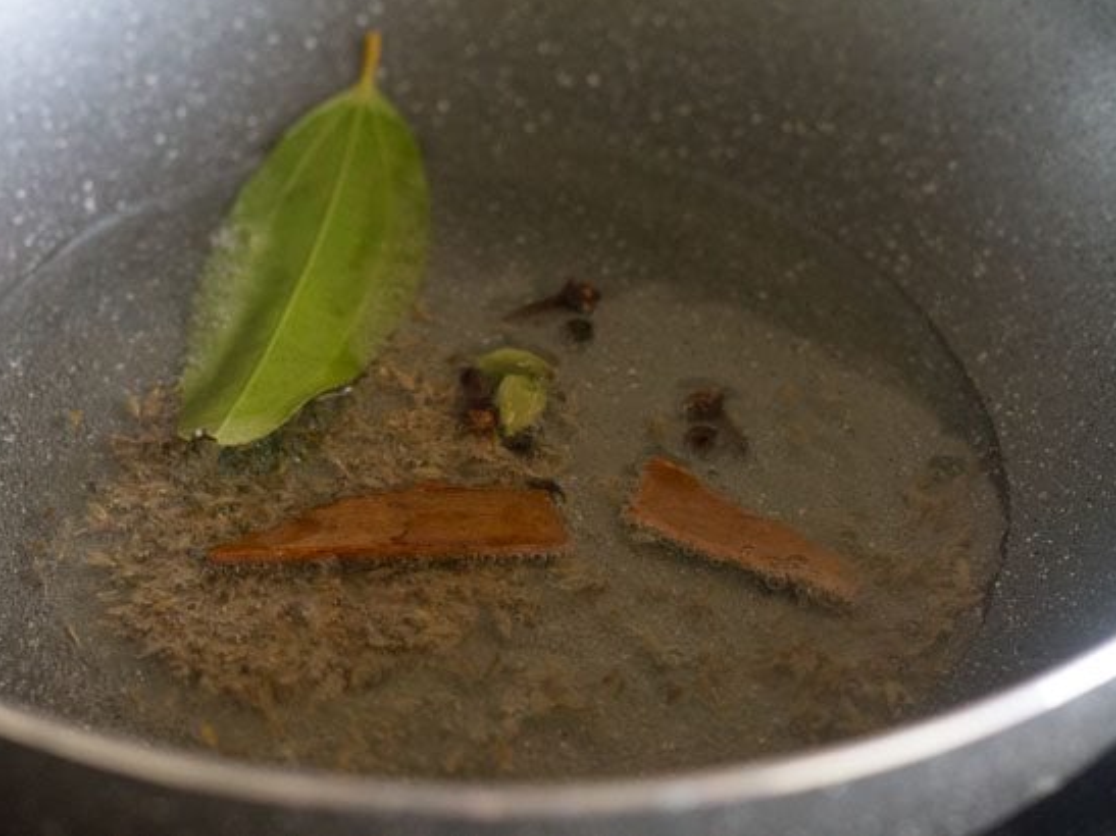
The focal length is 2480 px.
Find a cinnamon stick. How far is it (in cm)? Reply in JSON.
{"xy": [409, 529], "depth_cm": 34.8}
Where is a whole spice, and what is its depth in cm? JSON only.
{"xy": [309, 266], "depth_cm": 38.6}
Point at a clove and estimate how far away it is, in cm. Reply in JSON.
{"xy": [562, 300], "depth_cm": 38.7}
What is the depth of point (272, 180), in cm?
40.4
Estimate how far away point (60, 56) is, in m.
0.401
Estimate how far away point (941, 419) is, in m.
0.374
